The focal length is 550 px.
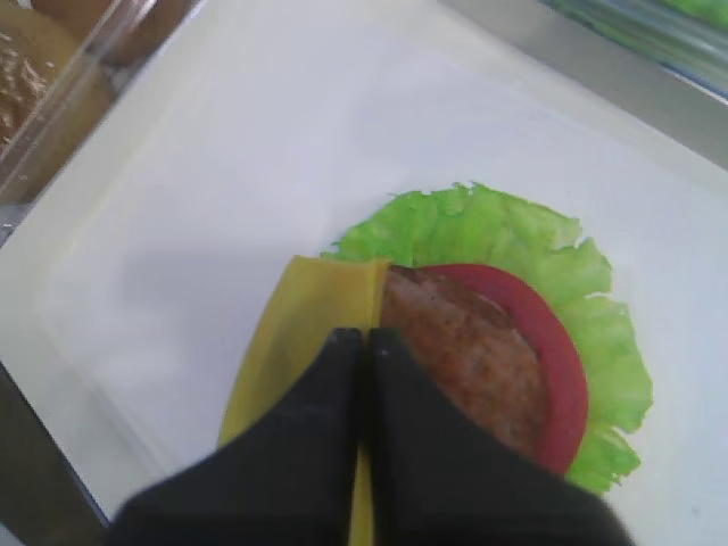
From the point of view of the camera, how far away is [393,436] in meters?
0.07

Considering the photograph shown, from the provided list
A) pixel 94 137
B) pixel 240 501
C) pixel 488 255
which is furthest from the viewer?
pixel 94 137

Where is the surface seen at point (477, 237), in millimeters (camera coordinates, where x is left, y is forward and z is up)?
(-38, 191, 6)

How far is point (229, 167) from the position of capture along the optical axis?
10.08 inches

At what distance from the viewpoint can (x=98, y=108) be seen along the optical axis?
262 millimetres

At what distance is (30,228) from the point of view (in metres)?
0.26

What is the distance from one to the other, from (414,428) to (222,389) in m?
0.17

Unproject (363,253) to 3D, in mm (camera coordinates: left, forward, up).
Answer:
(1, 206, 1)

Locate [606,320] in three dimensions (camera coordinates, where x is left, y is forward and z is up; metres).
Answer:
(-0.074, 0.172, -0.020)

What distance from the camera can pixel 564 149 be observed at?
8.33 inches

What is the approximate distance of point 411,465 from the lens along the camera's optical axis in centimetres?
6.5

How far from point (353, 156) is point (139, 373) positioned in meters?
0.13

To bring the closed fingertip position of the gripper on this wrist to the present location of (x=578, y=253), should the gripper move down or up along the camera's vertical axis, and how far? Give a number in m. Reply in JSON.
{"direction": "up", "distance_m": 0.026}

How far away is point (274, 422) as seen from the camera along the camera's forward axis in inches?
3.07

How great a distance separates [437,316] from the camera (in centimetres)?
17.0

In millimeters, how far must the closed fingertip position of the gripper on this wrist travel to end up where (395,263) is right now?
82

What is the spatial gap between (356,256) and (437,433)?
0.442ft

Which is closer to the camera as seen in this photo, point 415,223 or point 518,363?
point 518,363

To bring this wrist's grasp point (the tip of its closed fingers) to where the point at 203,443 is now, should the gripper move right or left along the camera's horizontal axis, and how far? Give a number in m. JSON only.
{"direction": "left", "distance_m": 0.067}

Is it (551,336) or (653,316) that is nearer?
(551,336)

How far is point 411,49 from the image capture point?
24.1 centimetres

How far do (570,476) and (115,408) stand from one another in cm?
18.8

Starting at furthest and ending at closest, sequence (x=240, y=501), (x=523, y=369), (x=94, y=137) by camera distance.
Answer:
1. (x=94, y=137)
2. (x=523, y=369)
3. (x=240, y=501)

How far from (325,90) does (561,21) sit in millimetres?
101

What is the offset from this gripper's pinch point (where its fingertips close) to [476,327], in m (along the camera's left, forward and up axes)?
(-0.033, 0.044, 0.004)

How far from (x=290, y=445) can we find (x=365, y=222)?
142mm

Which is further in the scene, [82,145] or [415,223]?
[82,145]
